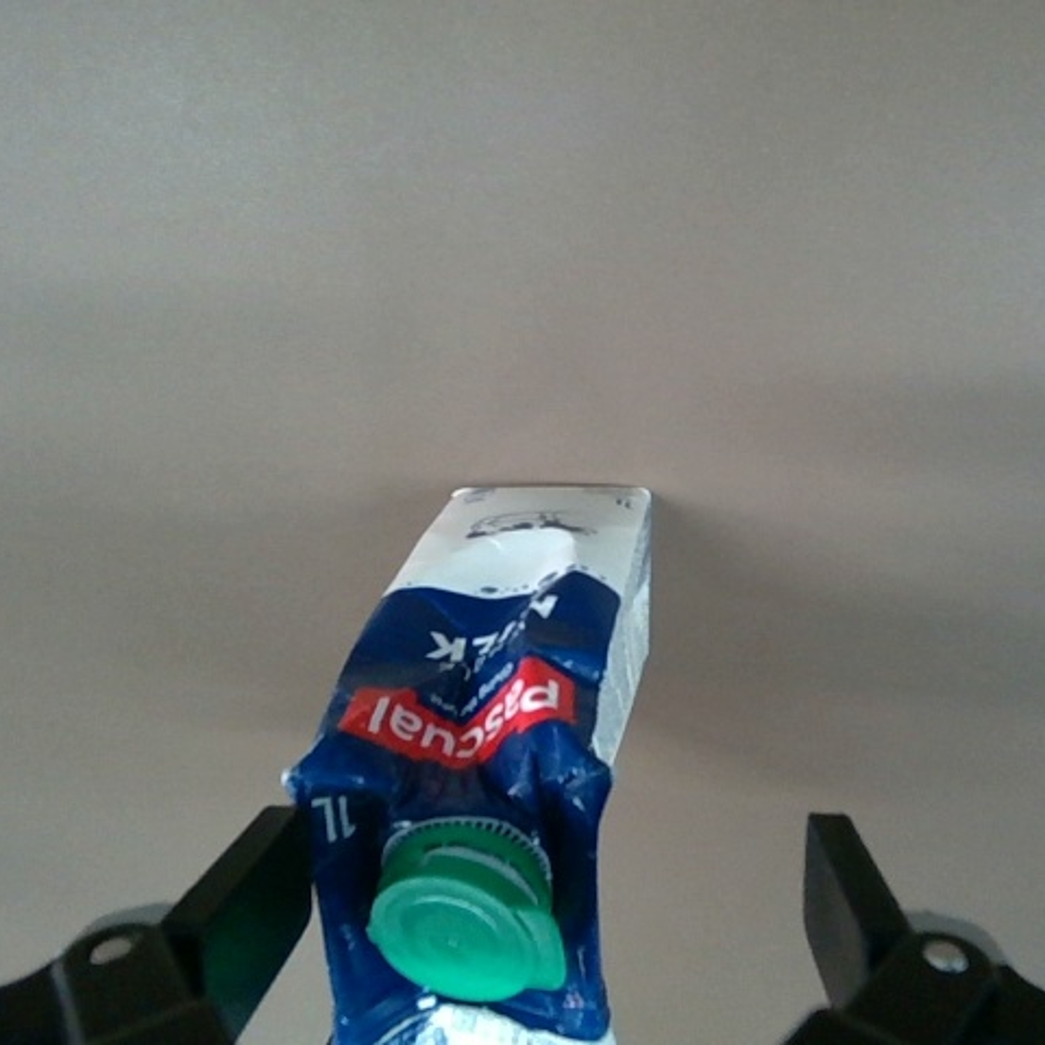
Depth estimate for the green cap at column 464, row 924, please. The depth is 13.8 centimeters.
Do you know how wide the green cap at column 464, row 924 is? About 3.2 centimeters.
